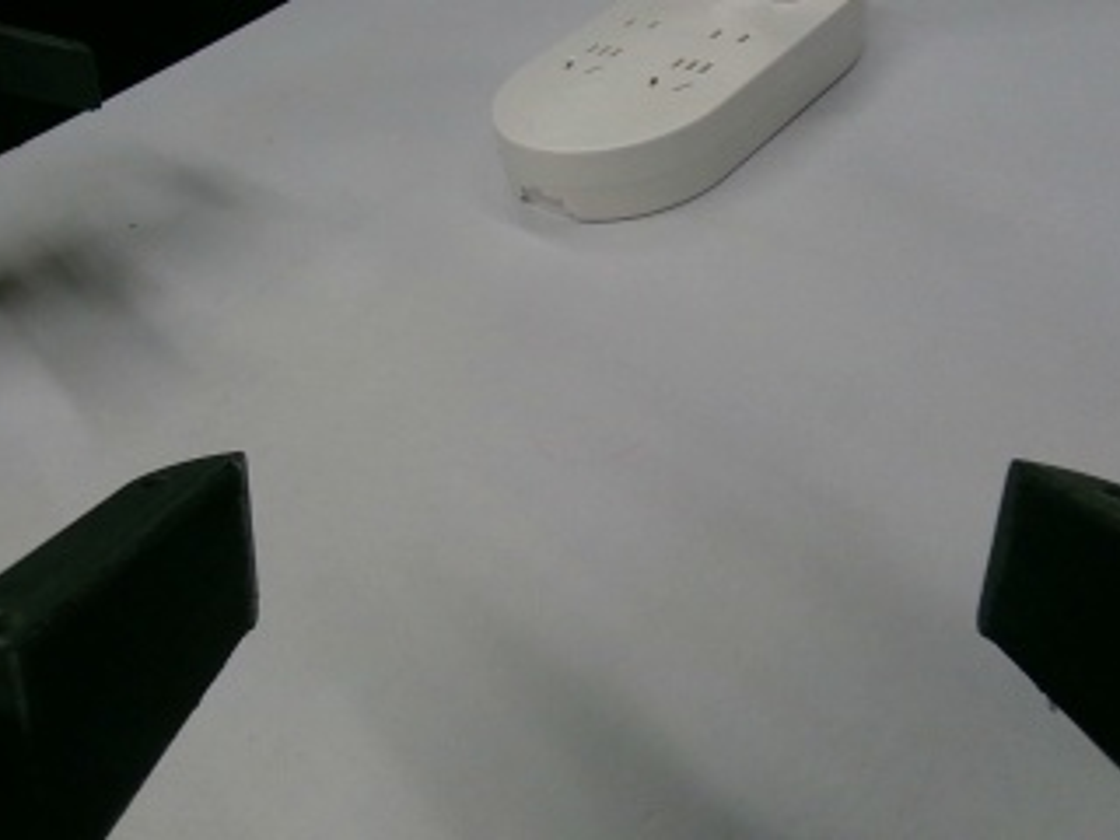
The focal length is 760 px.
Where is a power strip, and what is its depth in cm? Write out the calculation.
Pixel: (645, 106)
Endpoints: (495, 110), (799, 110)
Span in the image = 799 - 495 = 304 px
Actual span ≈ 11.6 cm
Distance = focal length · actual span / span in the image = 760 · 11.6 / 304 = 29.0 cm
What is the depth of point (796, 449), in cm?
19.7
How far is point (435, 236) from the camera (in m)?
0.30
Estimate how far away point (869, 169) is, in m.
0.27
